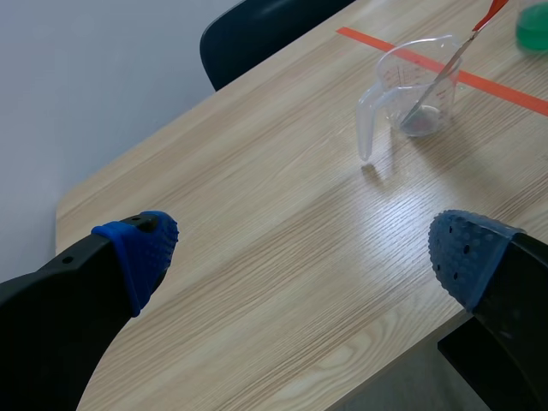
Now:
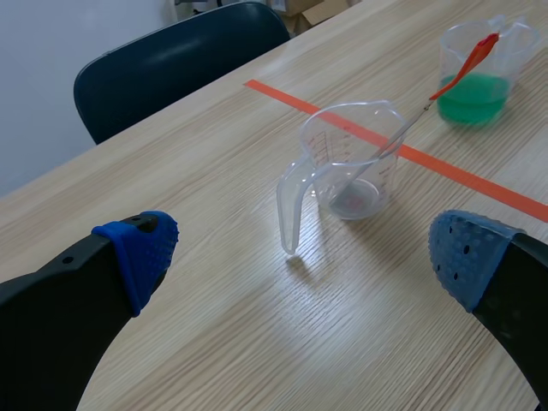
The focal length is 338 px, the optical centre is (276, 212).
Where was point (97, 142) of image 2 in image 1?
[216, 89]
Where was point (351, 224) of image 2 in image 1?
[416, 140]
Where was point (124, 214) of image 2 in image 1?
[242, 139]
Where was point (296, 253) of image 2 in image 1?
[369, 160]
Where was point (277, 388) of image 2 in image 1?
[349, 242]
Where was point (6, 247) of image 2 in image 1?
[165, 162]
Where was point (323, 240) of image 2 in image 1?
[391, 152]
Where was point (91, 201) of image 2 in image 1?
[218, 131]
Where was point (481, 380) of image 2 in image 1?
hidden
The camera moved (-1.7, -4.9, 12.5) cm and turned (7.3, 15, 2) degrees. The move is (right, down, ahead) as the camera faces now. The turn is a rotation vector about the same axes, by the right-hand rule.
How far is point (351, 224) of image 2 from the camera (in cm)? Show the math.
Match in image 1: (416, 140)
Lens distortion: small
With the camera's turn undone = (416, 140) rotated by (-7.3, -15, -2) degrees = (317, 185)
Parallax in y = 185 − 224 = -39 px
Pixels from centre = 185 − 212 = -27 px
Depth = (focal length × move down − pixels from centre × move ahead) / parallax = (338 × (-4.9) − (-27) × 12.5) / (-39) = (-1656.2 − (-337.5)) / (-39) = -1318.7 / (-39) = 33.8 cm
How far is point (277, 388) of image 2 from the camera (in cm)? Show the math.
Match in image 1: (349, 242)
Lens distortion: small
With the camera's turn undone = (349, 242) rotated by (-7.3, -15, -2) degrees = (262, 284)
Parallax in y = 284 − 388 = -104 px
Pixels from centre = 284 − 212 = 72 px
Depth = (focal length × move down − pixels from centre × move ahead) / parallax = (338 × (-4.9) − 72 × 12.5) / (-104) = (-1656.2 − 900) / (-104) = -2556.2 / (-104) = 24.6 cm
